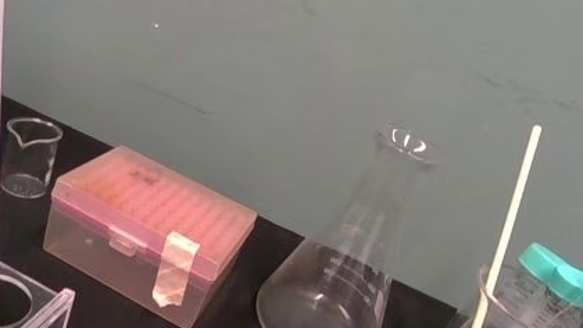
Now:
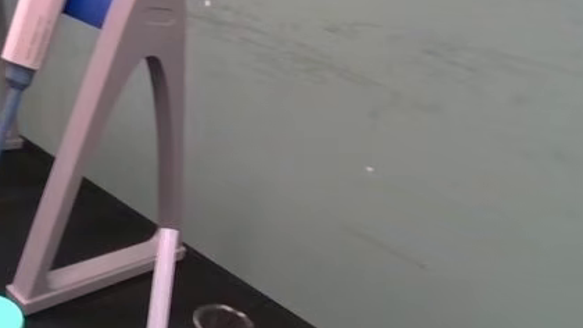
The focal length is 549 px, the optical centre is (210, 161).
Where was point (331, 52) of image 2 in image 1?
out of view
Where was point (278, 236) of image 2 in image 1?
[73, 96]
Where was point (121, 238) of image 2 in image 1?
out of view
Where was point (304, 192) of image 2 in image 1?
[97, 51]
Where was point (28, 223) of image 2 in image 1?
out of view
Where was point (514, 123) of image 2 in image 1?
out of view
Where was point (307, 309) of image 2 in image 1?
hidden
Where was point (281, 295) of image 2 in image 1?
hidden
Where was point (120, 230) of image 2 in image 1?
out of view
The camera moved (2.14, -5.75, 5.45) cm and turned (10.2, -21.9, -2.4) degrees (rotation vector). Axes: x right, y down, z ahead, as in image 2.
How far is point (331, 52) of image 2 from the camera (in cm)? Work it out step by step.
Match in image 1: out of view, so can't triangulate
Estimated depth ≈ 69.6 cm
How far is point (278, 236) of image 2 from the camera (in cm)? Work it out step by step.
Match in image 1: (73, 96)
Lens distortion: small
With the camera's turn undone = (73, 96) rotated by (-10.2, 21.9, 2.4) degrees = (287, 194)
Shift in y = 194 - 236 = -42 px
Pixels from centre = 194 - 161 = 33 px
Depth = (focal length * move down - pixels from centre * move ahead) / shift = (549 * (-5.75) - 33 * 5.45) / (-42) = (-3156.75 - 179.85) / (-42) = -3336.6 / (-42) = 79.4 cm
